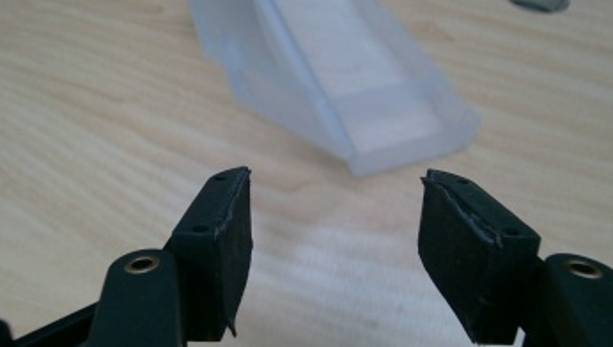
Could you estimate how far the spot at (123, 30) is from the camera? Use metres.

approx. 0.288 m

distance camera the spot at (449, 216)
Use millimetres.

approx. 87 mm

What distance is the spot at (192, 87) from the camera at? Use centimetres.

approx. 24.8 cm

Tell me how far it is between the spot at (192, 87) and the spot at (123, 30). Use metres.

approx. 0.091 m

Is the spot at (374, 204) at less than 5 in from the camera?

nope

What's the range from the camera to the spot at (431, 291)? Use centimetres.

approx. 16.5 cm

